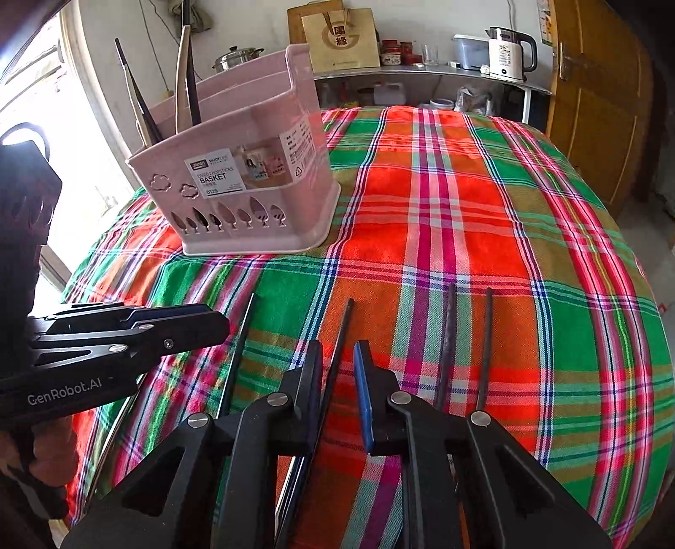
distance from camera to the spot at x=118, y=351? Measure in cm. A rough figure will do.
7cm.
How far from the camera would you say the spot at x=123, y=343 is? Measure in cm. A rough figure will do.
8cm.
What's the distance to the spot at x=519, y=213 from the camera position? Measure in cm. A rough figure will do.
17cm.
How far is the spot at x=519, y=213 from the spot at x=346, y=361? Measure in cm. A rough figure will do.
18cm.
